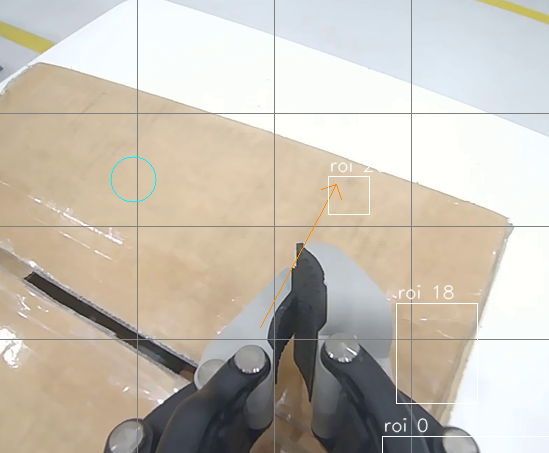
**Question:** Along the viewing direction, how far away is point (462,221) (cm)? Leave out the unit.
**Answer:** 14

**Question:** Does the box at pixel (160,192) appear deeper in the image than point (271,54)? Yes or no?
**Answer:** No.

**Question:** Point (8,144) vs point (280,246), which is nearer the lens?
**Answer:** point (280,246)

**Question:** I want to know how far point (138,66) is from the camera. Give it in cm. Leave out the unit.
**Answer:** 53

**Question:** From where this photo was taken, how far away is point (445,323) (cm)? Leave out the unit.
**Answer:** 12

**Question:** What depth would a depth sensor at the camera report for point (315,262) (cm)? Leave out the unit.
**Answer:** 11

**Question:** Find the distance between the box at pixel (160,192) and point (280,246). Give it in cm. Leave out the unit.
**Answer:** 7

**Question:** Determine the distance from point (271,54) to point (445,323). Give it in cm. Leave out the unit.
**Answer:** 49

